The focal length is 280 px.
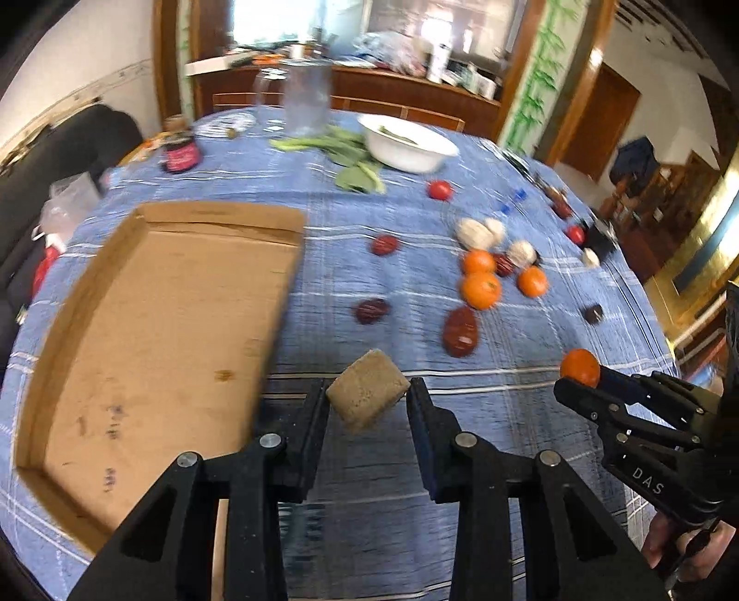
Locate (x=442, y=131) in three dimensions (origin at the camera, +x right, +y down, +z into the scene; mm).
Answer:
(163, -397, 523)

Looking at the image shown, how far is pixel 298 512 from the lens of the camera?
134 mm

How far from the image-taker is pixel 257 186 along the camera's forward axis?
1.014 ft

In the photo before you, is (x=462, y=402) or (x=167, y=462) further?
(x=462, y=402)

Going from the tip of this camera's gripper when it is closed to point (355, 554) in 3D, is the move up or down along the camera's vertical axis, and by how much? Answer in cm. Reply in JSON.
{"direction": "down", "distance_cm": 10.8}

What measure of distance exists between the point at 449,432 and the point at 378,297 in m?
0.164

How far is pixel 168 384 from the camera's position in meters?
0.160

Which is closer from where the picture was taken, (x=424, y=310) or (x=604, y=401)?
(x=604, y=401)

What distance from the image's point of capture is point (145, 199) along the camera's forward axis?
0.894 feet

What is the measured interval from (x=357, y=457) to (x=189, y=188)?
0.368m

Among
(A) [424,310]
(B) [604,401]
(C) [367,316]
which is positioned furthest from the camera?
(A) [424,310]

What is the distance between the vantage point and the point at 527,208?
15.46 inches

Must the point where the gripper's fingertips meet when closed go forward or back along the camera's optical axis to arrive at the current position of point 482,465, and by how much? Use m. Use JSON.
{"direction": "back", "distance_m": 0.068}

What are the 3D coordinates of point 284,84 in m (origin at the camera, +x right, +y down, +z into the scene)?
(-0.126, -0.339, 0.310)

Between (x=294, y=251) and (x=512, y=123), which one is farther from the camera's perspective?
(x=512, y=123)

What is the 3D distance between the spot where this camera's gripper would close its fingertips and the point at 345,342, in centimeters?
7.9

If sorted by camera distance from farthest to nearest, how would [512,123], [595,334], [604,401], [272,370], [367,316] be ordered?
1. [512,123]
2. [595,334]
3. [367,316]
4. [272,370]
5. [604,401]

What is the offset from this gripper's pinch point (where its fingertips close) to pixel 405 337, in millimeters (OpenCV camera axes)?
(29, -15, 86)

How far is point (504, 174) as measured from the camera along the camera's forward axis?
449 millimetres

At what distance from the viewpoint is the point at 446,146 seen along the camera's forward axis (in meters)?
0.375

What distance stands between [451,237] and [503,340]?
0.131 meters

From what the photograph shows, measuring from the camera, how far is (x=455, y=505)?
0.147 meters

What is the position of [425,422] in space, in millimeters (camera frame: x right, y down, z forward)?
(18, 36, 85)

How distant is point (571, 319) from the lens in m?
0.261

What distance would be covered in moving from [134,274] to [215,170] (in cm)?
20.5

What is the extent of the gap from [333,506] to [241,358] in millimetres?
116

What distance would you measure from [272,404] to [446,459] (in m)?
0.134
